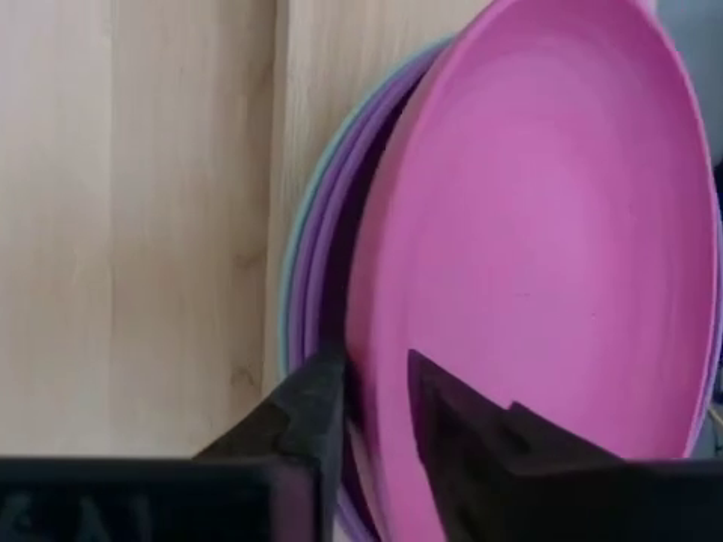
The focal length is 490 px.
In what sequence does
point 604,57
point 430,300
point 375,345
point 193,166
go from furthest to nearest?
point 193,166, point 604,57, point 430,300, point 375,345

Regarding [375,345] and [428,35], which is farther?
[428,35]

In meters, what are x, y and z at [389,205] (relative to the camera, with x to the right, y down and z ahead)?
(0.006, -0.014, 0.106)

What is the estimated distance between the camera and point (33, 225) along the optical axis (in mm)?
159

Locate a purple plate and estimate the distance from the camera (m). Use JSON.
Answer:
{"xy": [318, 286], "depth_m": 0.114}

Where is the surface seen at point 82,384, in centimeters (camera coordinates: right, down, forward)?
(-10.3, 4.2, 17.2)

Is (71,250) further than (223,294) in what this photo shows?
No

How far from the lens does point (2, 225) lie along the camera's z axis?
0.506 feet

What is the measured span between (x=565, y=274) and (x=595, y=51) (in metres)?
0.074

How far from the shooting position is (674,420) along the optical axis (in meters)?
0.189

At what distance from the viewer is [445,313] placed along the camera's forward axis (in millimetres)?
148

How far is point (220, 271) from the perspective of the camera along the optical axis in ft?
0.639

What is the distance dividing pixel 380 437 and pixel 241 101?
0.146 metres

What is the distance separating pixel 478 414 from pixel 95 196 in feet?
0.509

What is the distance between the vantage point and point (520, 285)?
0.169 meters

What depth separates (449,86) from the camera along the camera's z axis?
12.8cm

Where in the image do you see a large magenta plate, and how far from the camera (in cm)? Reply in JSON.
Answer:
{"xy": [546, 258], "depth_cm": 17.6}

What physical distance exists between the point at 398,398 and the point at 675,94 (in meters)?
0.147

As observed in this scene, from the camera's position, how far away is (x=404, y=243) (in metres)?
0.128
